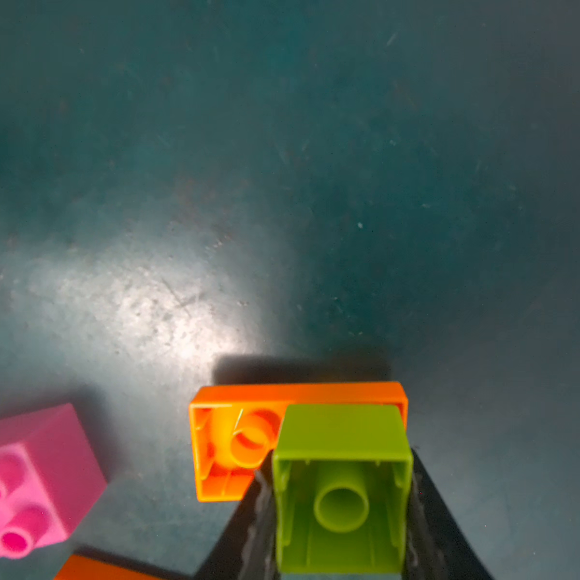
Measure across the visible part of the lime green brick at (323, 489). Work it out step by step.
Physical size ≈ 3.2 cm
Opposite edges: (274, 489), (410, 489)
Apparent size = 410 - 274 = 136 px
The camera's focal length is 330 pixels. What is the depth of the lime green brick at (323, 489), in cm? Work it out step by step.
Distance from the camera = focal length · physical size / apparent size = 330 · 3.2 / 136 = 7.8 cm
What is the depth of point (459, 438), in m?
0.121
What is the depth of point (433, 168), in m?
0.101
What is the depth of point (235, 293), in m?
0.105
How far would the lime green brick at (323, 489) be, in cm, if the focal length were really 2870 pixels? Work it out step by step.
Distance from the camera = focal length · physical size / apparent size = 2870 · 3.2 / 136 = 67.5 cm
